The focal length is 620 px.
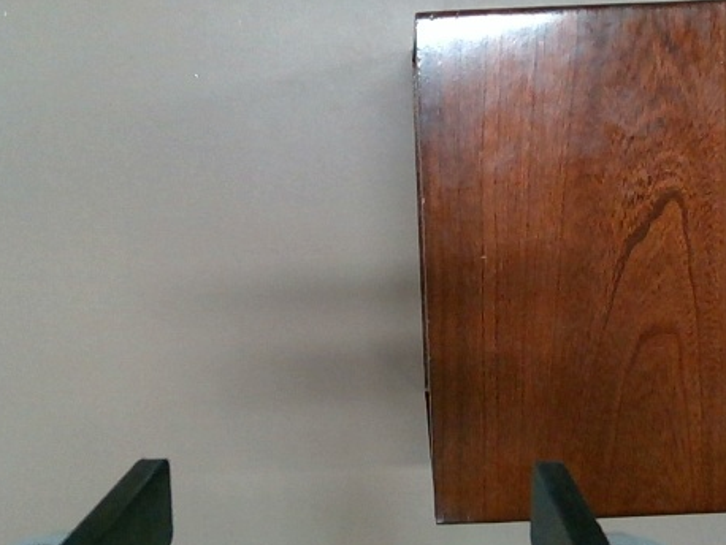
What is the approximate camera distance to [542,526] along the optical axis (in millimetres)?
139

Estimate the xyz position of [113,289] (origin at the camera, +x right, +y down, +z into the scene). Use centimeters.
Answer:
(-25.0, 1.6, 62.9)

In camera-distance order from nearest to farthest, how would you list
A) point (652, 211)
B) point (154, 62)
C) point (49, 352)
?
point (652, 211) < point (154, 62) < point (49, 352)

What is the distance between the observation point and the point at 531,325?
39.7cm

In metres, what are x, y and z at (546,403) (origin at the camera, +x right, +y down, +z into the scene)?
(0.123, 0.087, 0.410)

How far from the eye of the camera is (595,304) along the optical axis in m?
0.392

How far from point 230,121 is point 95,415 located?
0.342m

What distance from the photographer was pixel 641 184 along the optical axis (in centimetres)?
37.2

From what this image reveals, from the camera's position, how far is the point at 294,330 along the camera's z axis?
62.9 centimetres

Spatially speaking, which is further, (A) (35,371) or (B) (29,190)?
(A) (35,371)

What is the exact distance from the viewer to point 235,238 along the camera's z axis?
61.0 centimetres

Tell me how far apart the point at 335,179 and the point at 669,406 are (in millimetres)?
347

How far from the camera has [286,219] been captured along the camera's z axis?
60.3cm

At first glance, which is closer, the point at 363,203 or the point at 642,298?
the point at 642,298

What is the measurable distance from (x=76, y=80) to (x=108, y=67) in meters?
0.033

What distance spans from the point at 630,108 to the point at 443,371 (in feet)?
0.666

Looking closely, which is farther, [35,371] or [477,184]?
[35,371]

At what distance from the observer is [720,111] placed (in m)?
0.358

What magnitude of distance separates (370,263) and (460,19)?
0.967ft

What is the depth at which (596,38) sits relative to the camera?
353 mm

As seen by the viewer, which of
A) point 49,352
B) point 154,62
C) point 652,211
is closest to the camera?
point 652,211

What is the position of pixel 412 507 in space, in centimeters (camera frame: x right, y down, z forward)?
(5.4, 25.3, 66.9)

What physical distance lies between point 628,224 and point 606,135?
5.8 cm
